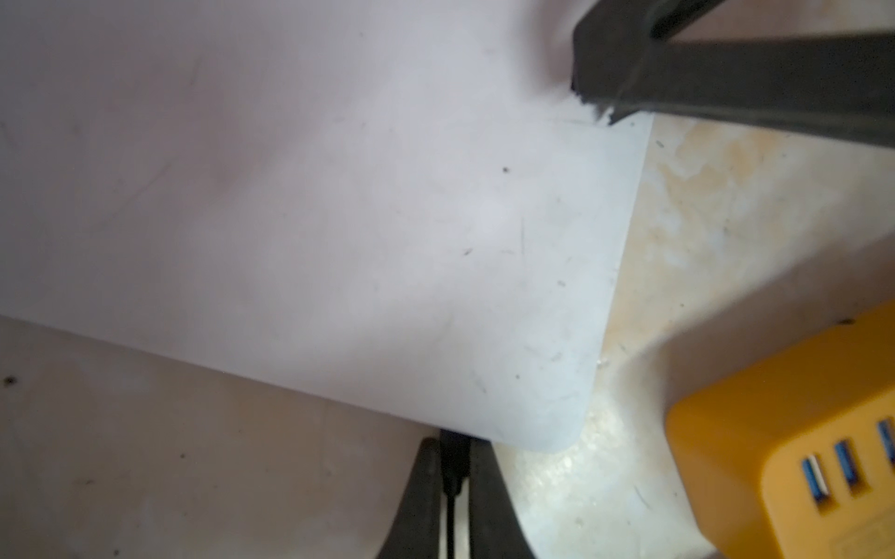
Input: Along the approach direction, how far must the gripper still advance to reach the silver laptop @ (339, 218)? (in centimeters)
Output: 1.9 cm
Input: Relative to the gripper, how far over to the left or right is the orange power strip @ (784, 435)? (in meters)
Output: 0.084 m to the right
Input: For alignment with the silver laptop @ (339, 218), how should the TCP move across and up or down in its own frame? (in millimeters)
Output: 30 mm to the left / 63 mm up
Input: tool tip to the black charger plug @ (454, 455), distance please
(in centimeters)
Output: 0.5 cm
